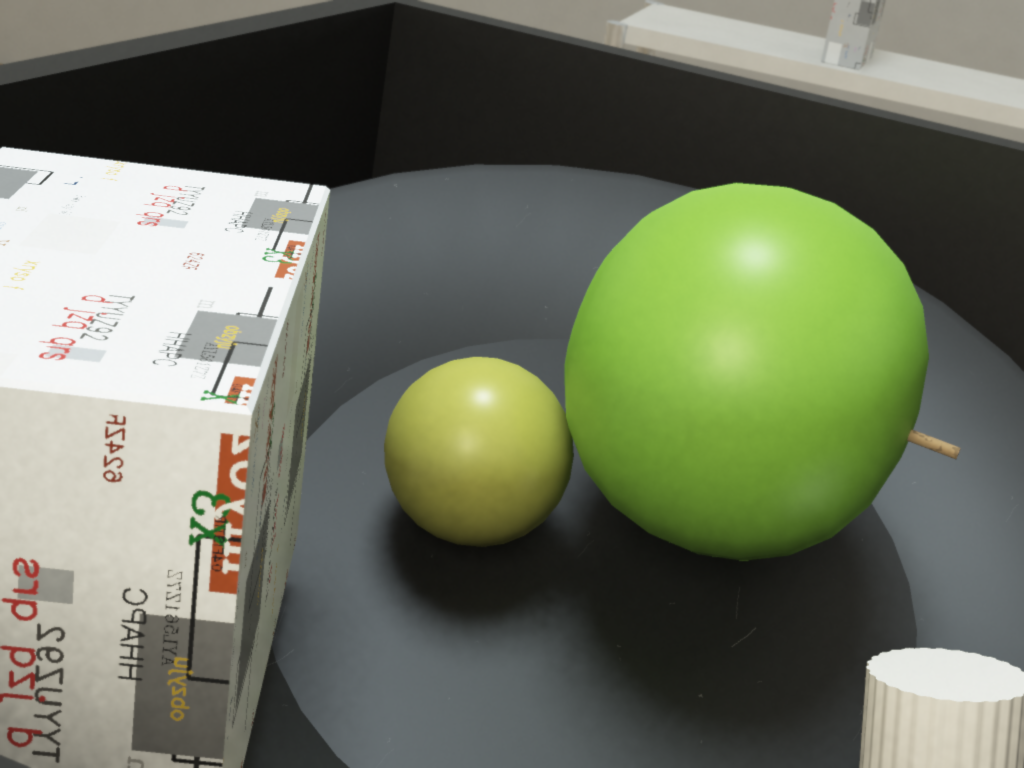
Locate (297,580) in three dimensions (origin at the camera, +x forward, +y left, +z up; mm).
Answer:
(356, 45, -41)

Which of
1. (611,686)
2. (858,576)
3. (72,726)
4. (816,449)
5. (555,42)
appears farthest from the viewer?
(555,42)

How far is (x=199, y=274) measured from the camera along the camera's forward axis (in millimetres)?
265

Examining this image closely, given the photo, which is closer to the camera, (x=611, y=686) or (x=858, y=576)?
(x=611, y=686)

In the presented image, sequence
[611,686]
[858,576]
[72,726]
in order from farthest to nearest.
[858,576], [611,686], [72,726]

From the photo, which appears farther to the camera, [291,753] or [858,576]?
[858,576]

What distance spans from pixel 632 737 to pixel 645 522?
0.043 metres

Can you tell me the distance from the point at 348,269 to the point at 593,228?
0.212 feet

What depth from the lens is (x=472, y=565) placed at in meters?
0.365

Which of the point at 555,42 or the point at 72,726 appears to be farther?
the point at 555,42

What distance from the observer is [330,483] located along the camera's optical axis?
0.375 metres

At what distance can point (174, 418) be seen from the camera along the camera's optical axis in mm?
216

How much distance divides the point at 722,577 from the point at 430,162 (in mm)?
213

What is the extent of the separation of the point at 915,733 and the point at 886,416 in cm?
5.9

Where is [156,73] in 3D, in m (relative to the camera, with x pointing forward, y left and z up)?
(0.415, 0.086, 0.075)

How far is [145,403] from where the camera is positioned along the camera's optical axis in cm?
21.5

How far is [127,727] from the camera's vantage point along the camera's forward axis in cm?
23.1

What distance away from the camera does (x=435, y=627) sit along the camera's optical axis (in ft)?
1.157

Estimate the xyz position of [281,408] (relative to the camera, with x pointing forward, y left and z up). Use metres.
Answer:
(0.266, 0.036, -0.004)

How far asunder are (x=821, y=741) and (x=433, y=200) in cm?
16.6

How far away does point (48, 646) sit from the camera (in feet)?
0.742

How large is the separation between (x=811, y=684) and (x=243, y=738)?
0.449 ft

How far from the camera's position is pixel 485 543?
1.162 feet
